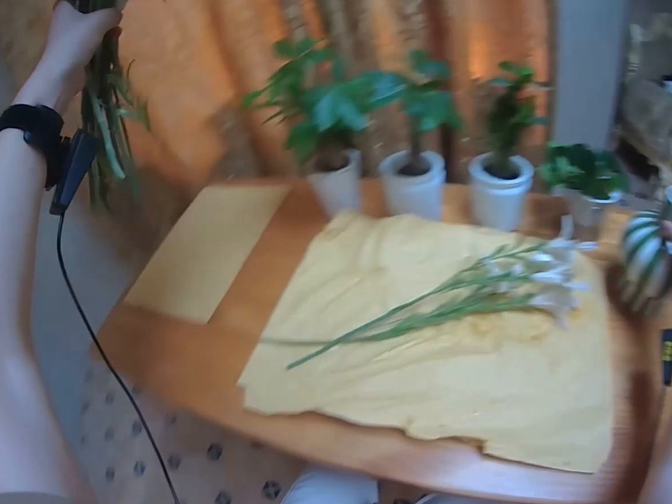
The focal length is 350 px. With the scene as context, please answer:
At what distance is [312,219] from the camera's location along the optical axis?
75.3cm

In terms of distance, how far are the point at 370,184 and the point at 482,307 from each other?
0.34 m

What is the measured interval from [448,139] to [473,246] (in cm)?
82.6

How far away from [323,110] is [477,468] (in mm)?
495

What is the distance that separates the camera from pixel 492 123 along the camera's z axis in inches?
19.42

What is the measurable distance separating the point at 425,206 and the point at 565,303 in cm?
29.4

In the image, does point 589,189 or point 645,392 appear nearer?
point 645,392

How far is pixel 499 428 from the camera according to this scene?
0.35m

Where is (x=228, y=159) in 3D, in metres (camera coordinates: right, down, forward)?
(-0.352, -0.306, 1.083)

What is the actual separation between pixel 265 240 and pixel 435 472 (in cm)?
54.0

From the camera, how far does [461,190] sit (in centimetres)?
63.6

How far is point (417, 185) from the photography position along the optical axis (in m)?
0.60

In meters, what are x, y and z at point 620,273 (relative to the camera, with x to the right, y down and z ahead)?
(0.491, 0.028, 0.461)

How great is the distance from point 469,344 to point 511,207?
0.870 feet

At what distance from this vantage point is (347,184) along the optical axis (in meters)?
0.64

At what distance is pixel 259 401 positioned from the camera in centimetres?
45.0

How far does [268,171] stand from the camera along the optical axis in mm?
1165

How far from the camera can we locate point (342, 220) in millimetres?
629

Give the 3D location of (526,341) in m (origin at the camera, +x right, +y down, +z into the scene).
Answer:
(0.266, 0.123, 0.427)
